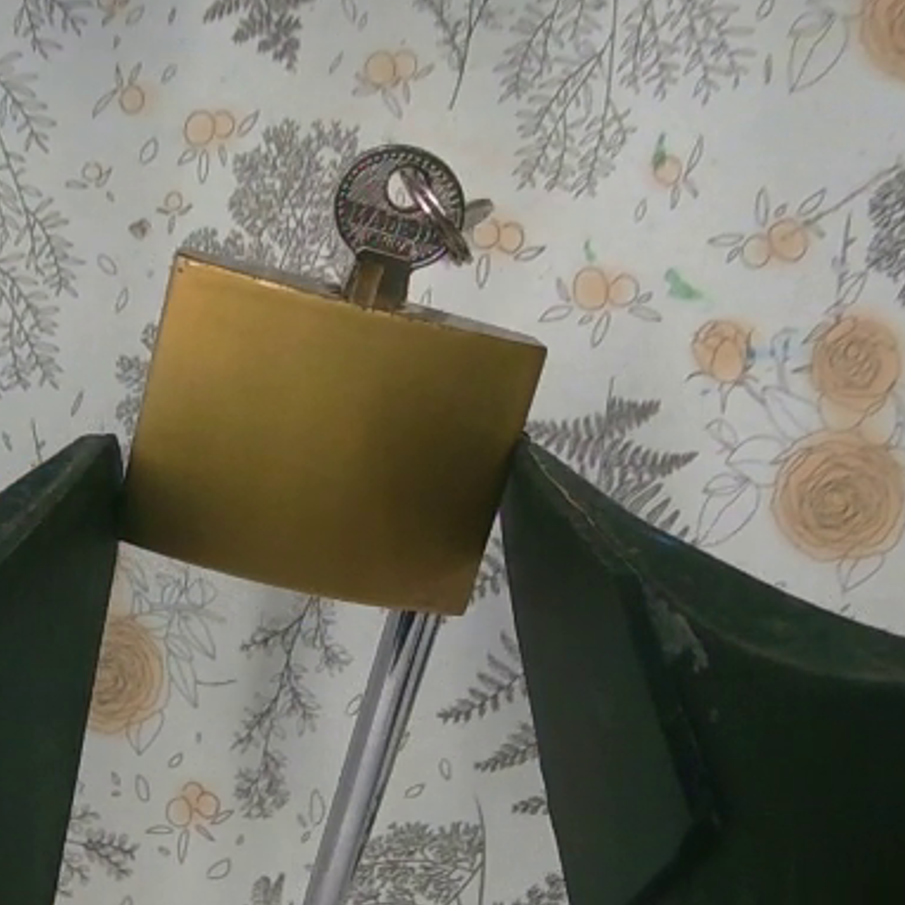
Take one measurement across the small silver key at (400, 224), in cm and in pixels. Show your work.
Real size ≈ 2.3 cm
Edge pixels: (396, 144), (405, 298)
Apparent size = √((405 − 396)² + (298 − 144)²) = 154 px
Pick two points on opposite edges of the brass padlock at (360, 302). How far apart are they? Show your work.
Real size ≈ 6.7 cm
Edge pixels: (293, 589), (397, 147)
Apparent size = √((397 − 293)² + (589 − 147)²) = 454 px
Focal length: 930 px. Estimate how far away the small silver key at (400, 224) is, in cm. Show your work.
Depth = focal length × real size / apparent size = 930 × 2.3 / 154 = 13.9 cm
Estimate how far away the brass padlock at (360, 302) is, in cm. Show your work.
Depth = focal length × real size / apparent size = 930 × 6.7 / 454 = 13.7 cm
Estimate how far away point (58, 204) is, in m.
0.299
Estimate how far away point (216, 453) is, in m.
0.136
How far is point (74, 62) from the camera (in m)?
0.298
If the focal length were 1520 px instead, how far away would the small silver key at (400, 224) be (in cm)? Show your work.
Depth = focal length × real size / apparent size = 1520 × 2.3 / 154 = 22.7 cm
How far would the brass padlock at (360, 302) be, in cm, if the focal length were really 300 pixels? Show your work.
Depth = focal length × real size / apparent size = 300 × 6.7 / 454 = 4.4 cm
